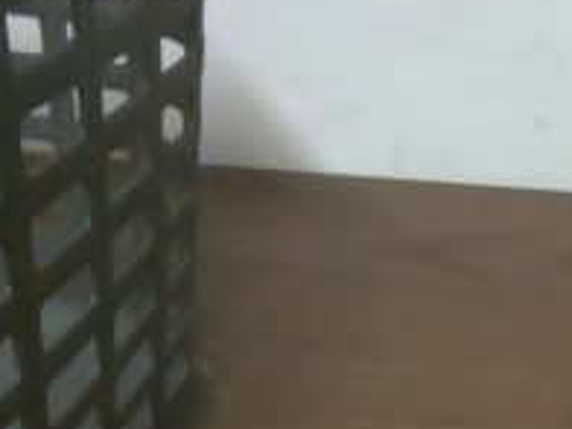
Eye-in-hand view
Euclidean the point at (269, 173)–the point at (278, 284) (mm) = 144
the point at (485, 234) camera distance (mm) = 549
the point at (278, 284) depth estimate (mm) = 506
lens-to-point at (515, 77) distance (mm) = 586
shallower of the point at (269, 173) and the point at (538, 380) = point at (538, 380)
larger camera distance the point at (202, 404) or the point at (532, 290) = point at (532, 290)
line length the point at (515, 77) to the point at (538, 380) (mm) = 237
